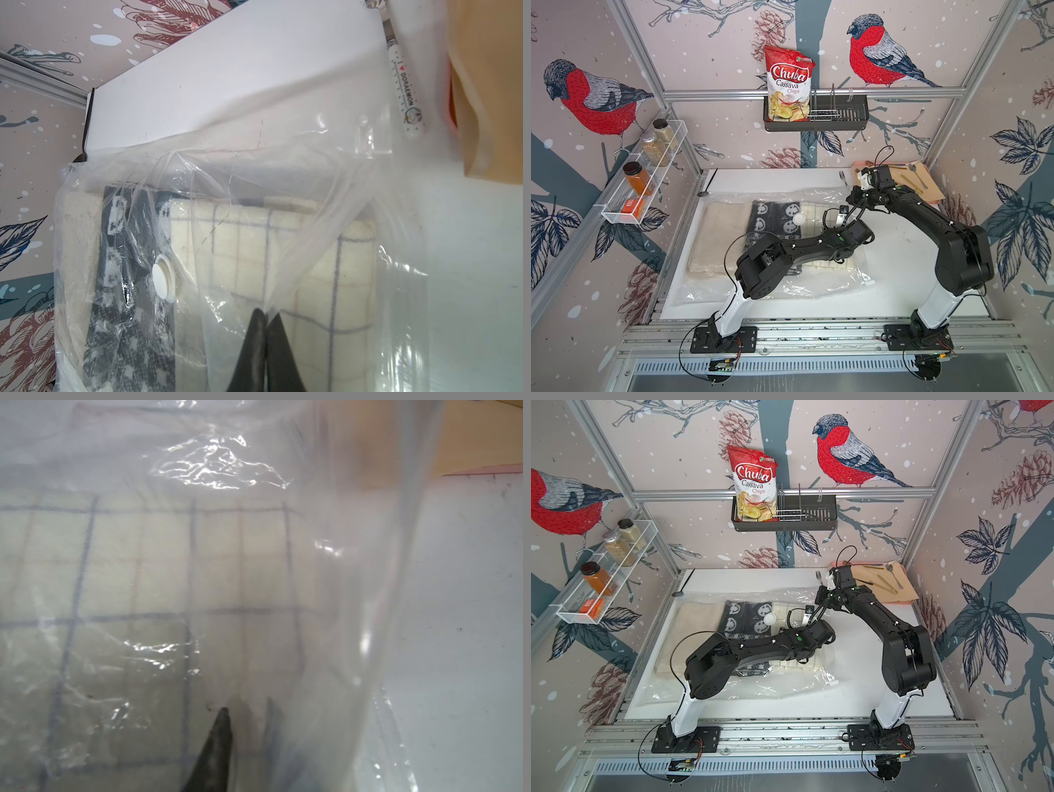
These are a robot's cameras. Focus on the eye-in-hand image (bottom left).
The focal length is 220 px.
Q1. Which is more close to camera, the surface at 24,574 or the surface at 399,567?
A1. the surface at 24,574

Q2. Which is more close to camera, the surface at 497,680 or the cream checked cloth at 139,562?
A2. the cream checked cloth at 139,562

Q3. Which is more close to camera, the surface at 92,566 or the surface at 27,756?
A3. the surface at 27,756

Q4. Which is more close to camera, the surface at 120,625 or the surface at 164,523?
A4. the surface at 120,625

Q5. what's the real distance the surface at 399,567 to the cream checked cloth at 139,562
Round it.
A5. 8 in

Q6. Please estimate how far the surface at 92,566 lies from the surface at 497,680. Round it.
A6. 11 in

